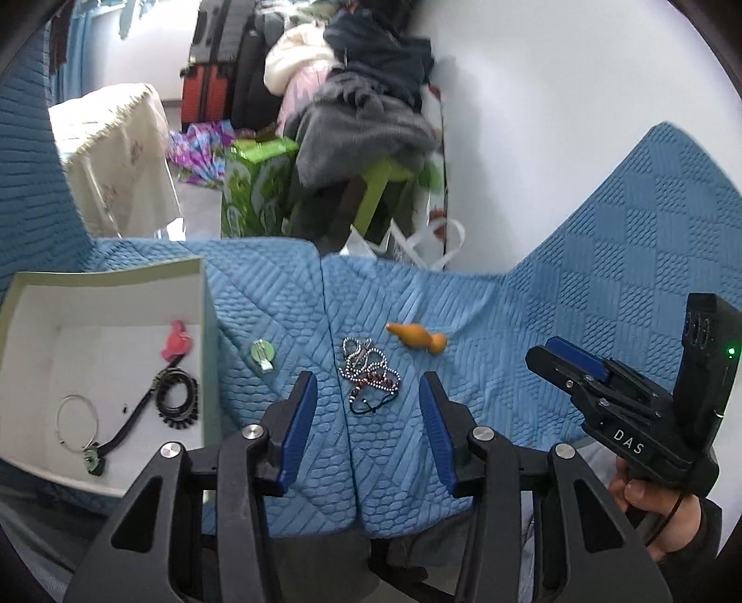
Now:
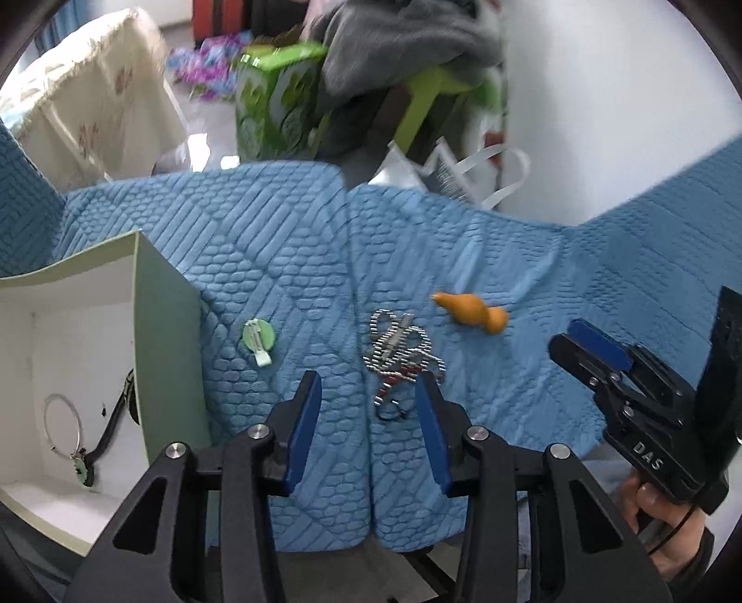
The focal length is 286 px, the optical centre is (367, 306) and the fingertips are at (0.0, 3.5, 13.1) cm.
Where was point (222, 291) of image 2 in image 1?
[234, 322]
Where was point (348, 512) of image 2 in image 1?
[336, 492]
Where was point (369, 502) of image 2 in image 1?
[353, 483]
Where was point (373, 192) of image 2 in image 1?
[339, 260]
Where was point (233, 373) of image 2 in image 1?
[242, 379]
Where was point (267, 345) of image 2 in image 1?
[269, 358]
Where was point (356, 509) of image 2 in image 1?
[343, 488]
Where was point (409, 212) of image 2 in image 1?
[366, 272]
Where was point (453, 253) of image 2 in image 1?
[401, 300]
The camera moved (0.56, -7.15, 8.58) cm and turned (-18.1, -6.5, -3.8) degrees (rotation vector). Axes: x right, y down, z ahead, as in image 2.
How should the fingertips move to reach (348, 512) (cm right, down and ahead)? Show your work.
In image 1: (336, 492)
Lens distortion: too large to triangulate
Depth by eye: about 18.7 cm
Right of the camera: about -1.5 cm
Down from the camera: about 16.7 cm
Offset = (right, down, depth) - fingertips = (-1.5, 16.7, 18.7) - (0.0, 3.5, 13.1) = (-1.5, 13.2, 5.6) cm
Between the fingers? no
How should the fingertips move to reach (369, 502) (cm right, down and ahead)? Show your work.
In image 1: (353, 483)
Lens distortion: too large to triangulate
Depth by eye: about 19.6 cm
Right of the camera: about 0.2 cm
Down from the camera: about 16.3 cm
Offset = (right, down, depth) - fingertips = (0.2, 16.3, 19.6) - (0.0, 3.5, 13.1) = (0.2, 12.8, 6.5) cm
Between the fingers? no
